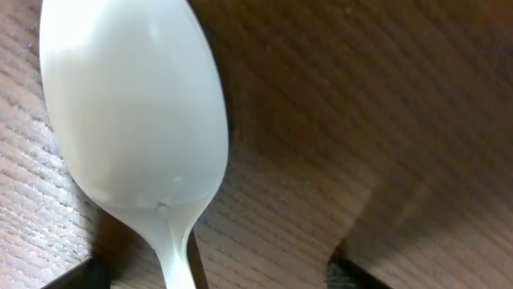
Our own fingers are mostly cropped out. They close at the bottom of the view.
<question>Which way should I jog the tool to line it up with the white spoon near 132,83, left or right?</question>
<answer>left</answer>
